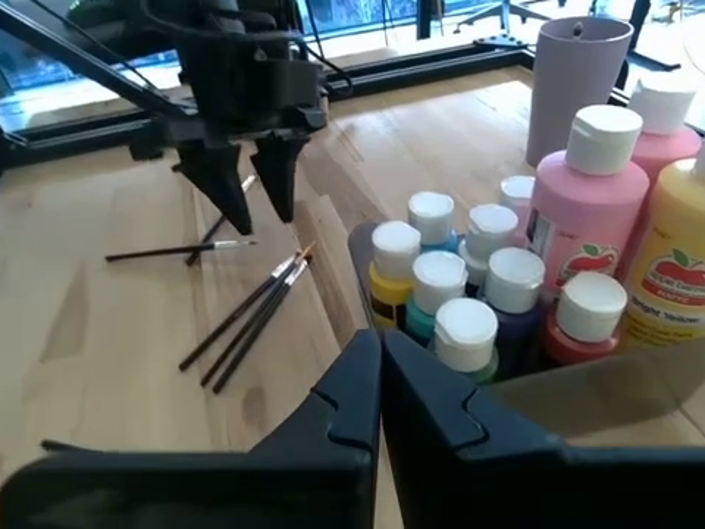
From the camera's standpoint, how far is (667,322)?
245 mm

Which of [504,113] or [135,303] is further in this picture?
[504,113]

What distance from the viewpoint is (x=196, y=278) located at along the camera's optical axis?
1.324 ft

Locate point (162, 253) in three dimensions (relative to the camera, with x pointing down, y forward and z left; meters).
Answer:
(-0.010, 0.429, 0.175)

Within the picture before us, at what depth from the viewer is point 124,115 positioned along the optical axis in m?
0.63

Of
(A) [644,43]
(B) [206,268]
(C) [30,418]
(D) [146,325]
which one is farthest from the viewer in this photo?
(A) [644,43]

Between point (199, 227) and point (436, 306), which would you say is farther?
point (199, 227)

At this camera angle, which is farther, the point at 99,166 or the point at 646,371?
the point at 99,166

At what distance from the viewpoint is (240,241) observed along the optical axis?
43.8cm

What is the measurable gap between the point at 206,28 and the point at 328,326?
0.743ft

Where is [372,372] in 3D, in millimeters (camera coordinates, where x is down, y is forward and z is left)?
(18, 80, -3)

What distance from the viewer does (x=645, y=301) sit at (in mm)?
247

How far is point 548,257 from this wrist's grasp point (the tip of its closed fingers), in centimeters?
16.5

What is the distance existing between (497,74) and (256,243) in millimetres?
482

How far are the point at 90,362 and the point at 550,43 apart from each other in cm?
46.2

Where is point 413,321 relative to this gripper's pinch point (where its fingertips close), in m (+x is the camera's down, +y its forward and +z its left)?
(0.012, 0.145, -0.025)

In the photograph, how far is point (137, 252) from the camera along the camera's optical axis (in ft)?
1.43

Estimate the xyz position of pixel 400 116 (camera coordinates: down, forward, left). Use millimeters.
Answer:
(-191, 616, -61)

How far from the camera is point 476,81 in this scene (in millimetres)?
691

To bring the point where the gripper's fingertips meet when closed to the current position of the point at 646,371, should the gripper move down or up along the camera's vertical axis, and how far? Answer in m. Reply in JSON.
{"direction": "down", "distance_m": 0.034}

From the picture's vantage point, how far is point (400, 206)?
46.6 centimetres

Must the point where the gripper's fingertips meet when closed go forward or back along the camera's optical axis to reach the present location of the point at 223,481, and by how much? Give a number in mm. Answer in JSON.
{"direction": "back", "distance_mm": 76}

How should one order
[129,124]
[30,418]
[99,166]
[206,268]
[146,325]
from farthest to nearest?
[129,124], [99,166], [206,268], [146,325], [30,418]

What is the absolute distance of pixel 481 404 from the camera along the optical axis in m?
0.07

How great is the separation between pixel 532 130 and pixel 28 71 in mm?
3563

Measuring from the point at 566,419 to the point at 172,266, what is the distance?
32.9 centimetres

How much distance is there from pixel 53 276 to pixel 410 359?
433 mm
